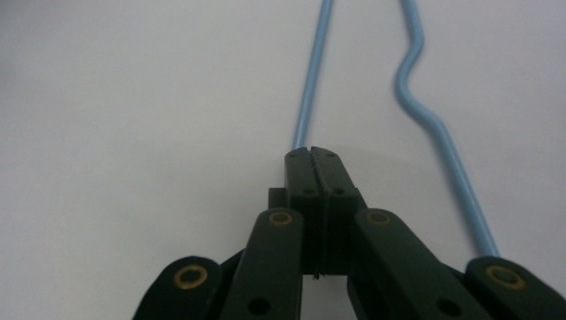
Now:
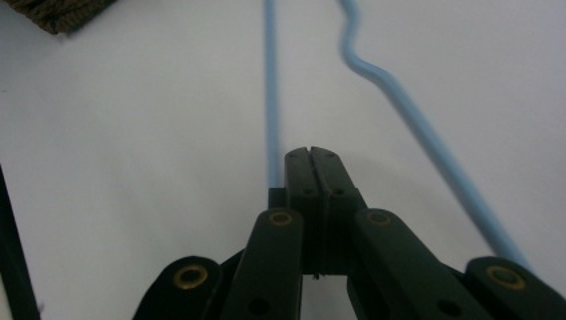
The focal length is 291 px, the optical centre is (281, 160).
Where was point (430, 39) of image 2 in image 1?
[75, 133]
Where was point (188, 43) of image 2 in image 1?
out of view
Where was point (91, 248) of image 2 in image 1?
out of view
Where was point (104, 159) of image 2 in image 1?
out of view
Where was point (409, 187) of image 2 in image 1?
[68, 266]
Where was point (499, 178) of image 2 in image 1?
[125, 235]
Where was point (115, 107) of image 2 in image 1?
out of view
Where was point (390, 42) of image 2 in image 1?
[49, 144]
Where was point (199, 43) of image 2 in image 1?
out of view
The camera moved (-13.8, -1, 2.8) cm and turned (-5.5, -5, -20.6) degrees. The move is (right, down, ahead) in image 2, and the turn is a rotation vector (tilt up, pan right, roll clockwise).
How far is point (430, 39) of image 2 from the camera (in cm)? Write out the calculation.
In image 1: (75, 133)
Lens distortion: small
With the camera's turn undone = (75, 133) rotated by (5.5, 5, 20.6) degrees = (132, 42)
Disparity in x = 132 - 430 = -298 px
Pixels from centre = 132 - 281 = -149 px
Depth = (focal length * move right - pixels from centre * move ahead) / disparity = (291 * (-13.8) - (-149) * 2.8) / (-298) = (-4015.8 - (-417.2)) / (-298) = -3598.6 / (-298) = 12.1 cm
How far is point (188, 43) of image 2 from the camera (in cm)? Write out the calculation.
In image 1: out of view, so can't triangulate
Estimated depth ~ 14.8 cm
